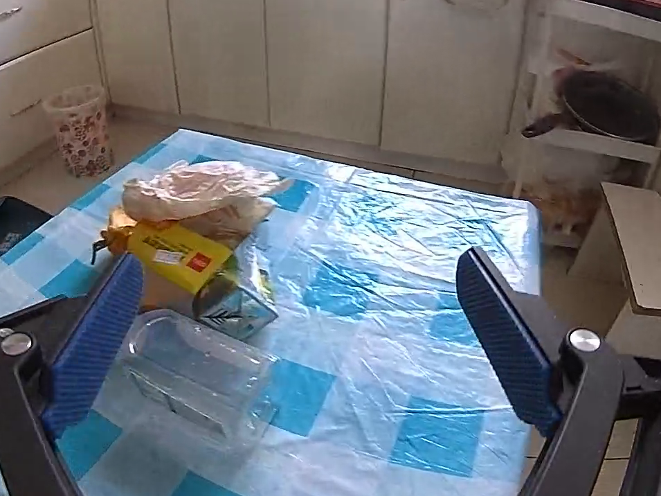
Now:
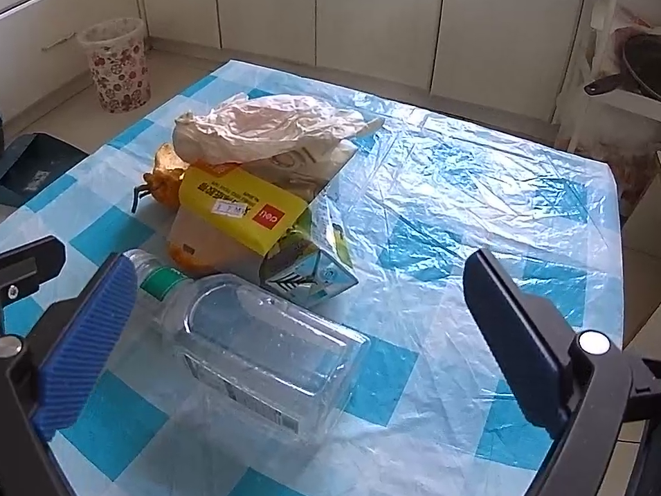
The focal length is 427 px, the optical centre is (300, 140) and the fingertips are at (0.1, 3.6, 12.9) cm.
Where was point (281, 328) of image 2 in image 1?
[213, 353]
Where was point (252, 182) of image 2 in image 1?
[187, 235]
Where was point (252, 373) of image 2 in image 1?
[190, 390]
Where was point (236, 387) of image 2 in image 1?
[172, 399]
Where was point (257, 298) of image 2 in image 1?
[191, 329]
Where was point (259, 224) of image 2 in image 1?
[191, 269]
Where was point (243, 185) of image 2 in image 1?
[179, 237]
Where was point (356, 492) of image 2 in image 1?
[281, 491]
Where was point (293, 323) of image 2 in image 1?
[223, 350]
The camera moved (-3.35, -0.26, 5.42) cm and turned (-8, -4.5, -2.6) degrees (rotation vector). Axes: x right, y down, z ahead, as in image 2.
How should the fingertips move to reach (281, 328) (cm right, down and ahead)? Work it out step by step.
In image 1: (213, 353)
Lens distortion: too large to triangulate
Depth by eye ≈ 19.9 cm
Right of the camera ≈ -1.0 cm
Down from the camera ≈ 9.4 cm
From the fingertips = (right, down, depth) - fingertips = (-1.0, 9.4, 19.9) - (0.1, 3.6, 12.9) = (-1.1, 5.8, 7.0) cm
If I closed now, would that point be between the fingertips? no
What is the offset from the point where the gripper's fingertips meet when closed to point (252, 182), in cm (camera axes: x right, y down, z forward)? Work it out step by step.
In image 1: (187, 235)
Lens distortion: too large to triangulate
Depth by eye ≈ 27.4 cm
Right of the camera = (x - centre x) * depth / focal length = (252 - 300) * 27.4 / 427 = -3.1 cm
Down from the camera = (y - centre y) * depth / focal length = (182 - 140) * 27.4 / 427 = 2.7 cm
From the fingertips = (right, down, depth) - fingertips = (-3.1, 2.7, 27.4) - (0.1, 3.6, 12.9) = (-3.2, -0.9, 14.5) cm
If I closed now, would that point be between the fingertips? no
